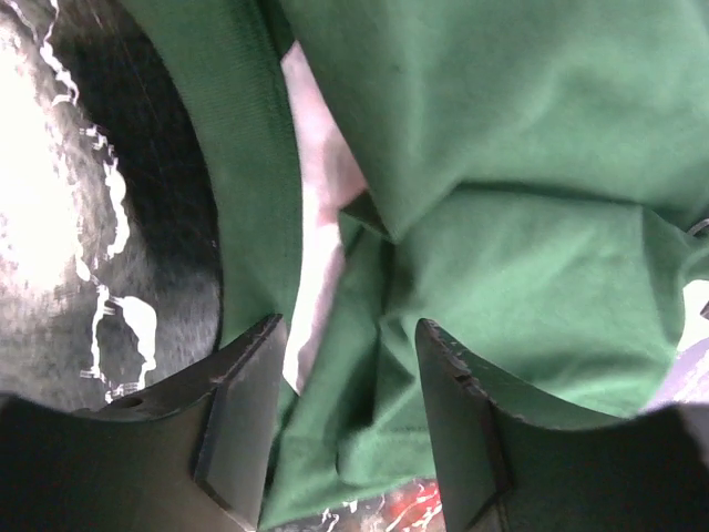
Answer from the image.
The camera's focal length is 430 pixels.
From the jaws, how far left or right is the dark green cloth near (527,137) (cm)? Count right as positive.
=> 5.9
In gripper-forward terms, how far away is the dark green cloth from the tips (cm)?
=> 4.6
